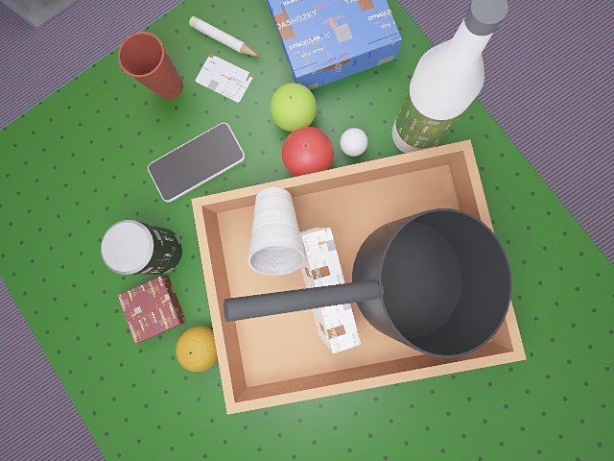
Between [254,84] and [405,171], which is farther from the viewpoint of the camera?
[254,84]

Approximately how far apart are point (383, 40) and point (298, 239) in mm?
330

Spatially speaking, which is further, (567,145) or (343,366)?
(567,145)

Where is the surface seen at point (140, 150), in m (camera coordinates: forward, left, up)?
(0.658, 0.278, 0.134)

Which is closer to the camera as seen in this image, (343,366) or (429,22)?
(343,366)

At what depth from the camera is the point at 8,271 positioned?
0.653 m

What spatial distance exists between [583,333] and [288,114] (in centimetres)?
54.0

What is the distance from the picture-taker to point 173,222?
64.2 cm

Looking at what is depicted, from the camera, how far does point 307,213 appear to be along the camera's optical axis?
2.048ft

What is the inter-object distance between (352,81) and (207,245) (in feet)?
1.153

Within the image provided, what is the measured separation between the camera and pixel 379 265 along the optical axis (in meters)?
0.436

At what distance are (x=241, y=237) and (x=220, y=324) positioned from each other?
0.476 ft

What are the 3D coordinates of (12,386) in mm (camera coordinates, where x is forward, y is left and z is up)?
(1347, 1003, -532)

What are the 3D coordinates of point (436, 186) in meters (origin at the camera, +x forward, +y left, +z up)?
(0.614, -0.201, 0.068)

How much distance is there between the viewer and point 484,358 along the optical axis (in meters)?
0.515

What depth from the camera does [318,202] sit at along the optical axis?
0.625 meters

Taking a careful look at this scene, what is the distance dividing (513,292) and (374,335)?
0.716 feet

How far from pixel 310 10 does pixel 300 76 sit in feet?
0.348

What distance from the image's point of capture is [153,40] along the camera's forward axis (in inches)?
22.96

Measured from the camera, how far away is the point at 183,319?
0.615 m

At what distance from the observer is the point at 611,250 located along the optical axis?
1.253 m
